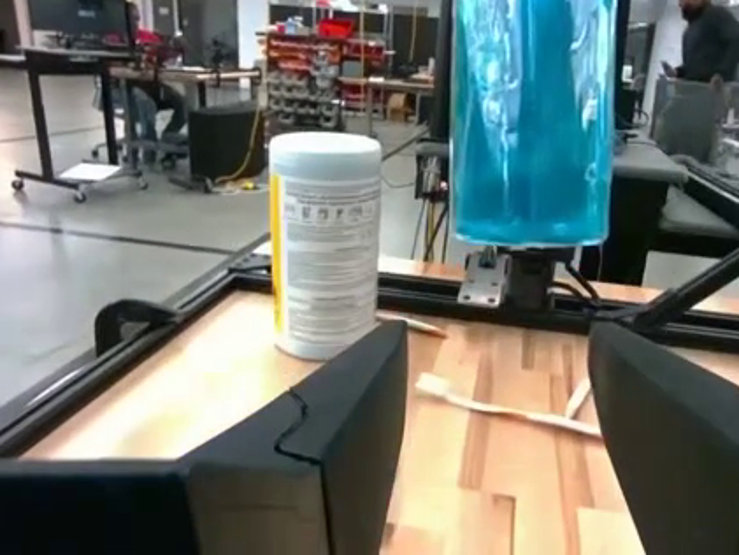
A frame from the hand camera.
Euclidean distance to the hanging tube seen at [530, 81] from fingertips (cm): 6
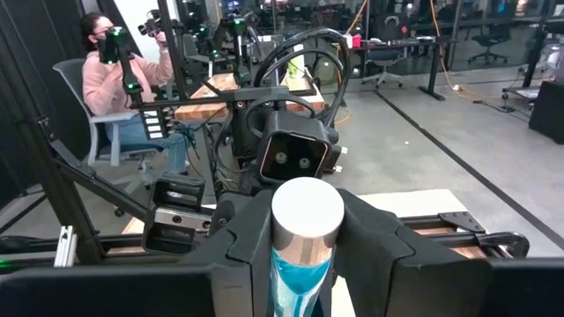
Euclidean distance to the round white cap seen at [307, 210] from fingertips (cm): 2
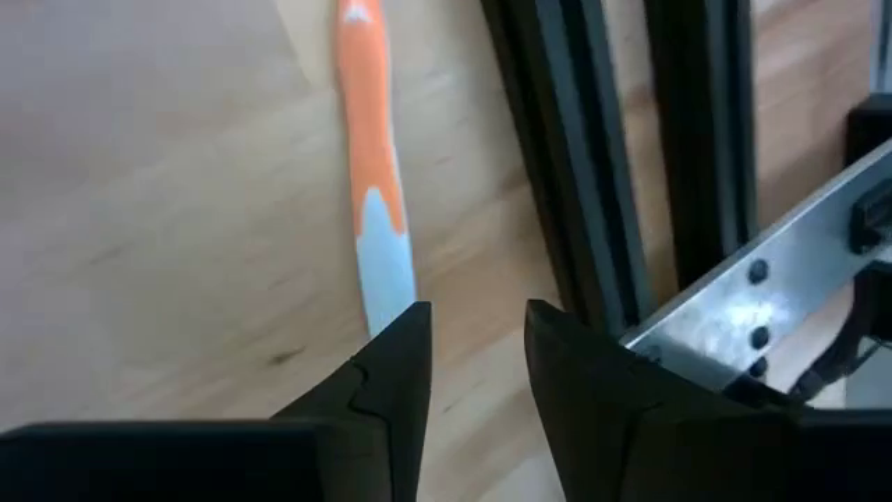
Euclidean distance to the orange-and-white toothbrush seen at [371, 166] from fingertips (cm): 5
